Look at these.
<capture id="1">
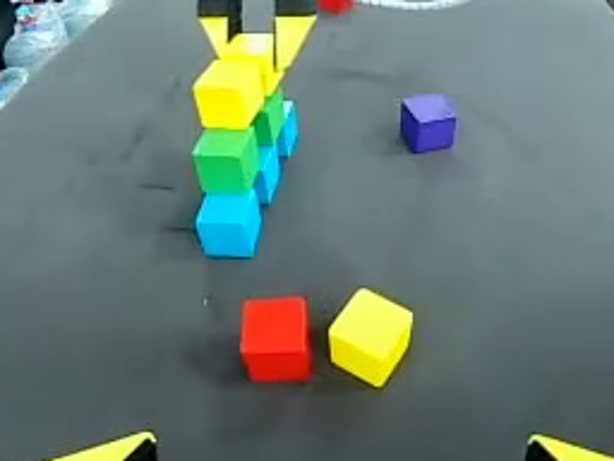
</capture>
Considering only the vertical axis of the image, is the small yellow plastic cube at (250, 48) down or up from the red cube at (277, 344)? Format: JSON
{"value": "up"}
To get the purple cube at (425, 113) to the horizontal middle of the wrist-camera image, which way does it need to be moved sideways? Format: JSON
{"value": "left"}
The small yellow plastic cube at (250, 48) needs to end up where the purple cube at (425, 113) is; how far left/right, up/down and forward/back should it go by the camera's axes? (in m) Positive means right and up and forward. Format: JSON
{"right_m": 0.12, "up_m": -0.03, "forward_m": 0.05}
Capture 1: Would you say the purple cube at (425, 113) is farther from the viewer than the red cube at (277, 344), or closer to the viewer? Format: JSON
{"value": "farther"}
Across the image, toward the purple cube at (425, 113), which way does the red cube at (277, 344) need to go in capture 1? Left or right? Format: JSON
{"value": "right"}
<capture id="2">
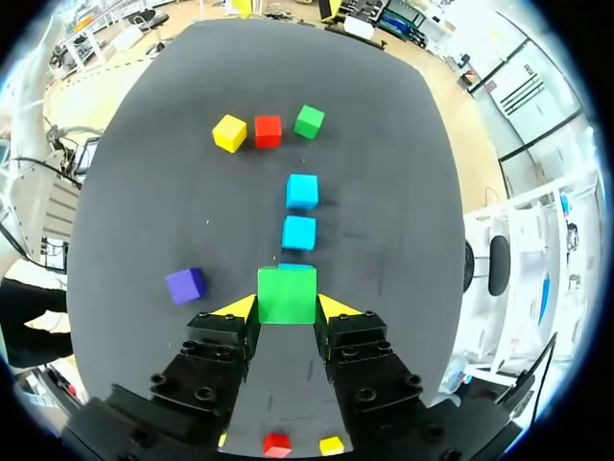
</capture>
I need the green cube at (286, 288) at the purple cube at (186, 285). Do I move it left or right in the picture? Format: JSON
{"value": "left"}
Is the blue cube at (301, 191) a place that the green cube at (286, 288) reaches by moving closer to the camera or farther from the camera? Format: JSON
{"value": "farther"}
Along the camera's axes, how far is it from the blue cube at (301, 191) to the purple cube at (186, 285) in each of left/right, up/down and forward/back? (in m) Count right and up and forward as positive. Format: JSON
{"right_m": -0.11, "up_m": -0.09, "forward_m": -0.04}
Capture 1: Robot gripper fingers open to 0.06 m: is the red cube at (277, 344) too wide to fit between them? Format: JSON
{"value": false}
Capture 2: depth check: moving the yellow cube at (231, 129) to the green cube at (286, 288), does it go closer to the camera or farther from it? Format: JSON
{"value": "closer"}
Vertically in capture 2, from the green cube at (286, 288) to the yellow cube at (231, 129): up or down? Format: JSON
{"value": "up"}
